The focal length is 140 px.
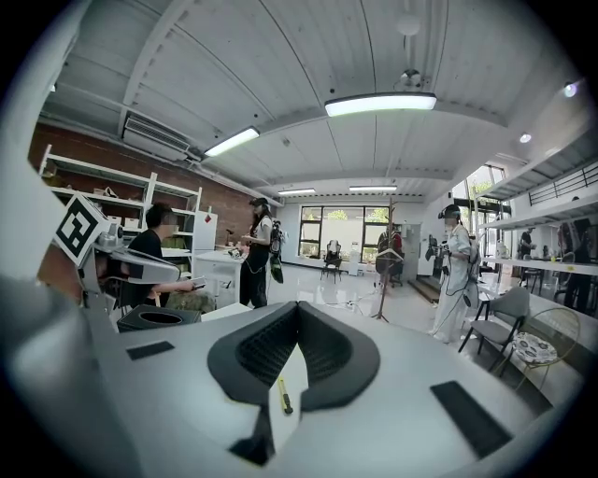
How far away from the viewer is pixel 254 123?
1.886 metres

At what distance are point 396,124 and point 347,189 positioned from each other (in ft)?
9.416

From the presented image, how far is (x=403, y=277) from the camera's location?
396.3 centimetres

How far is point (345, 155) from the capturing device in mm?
2636

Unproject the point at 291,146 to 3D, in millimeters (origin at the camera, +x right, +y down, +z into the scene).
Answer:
(-195, -1762, 2492)

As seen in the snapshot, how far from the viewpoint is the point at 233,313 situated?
515 millimetres

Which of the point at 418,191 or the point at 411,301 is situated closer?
the point at 411,301

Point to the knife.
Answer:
[285, 397]

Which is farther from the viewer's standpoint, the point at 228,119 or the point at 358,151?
the point at 358,151

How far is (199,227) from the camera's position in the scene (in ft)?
8.853

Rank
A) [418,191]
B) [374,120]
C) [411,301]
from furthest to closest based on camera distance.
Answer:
[418,191]
[411,301]
[374,120]

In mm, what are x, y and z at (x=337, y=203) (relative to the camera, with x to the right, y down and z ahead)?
(1292, -1172, 4836)

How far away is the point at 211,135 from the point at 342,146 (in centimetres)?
247.6

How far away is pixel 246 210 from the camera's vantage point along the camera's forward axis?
460.7cm

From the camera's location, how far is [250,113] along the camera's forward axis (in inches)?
65.18

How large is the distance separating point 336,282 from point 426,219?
144.25 inches

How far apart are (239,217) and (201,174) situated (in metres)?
1.802

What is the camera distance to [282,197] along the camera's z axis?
5332 mm
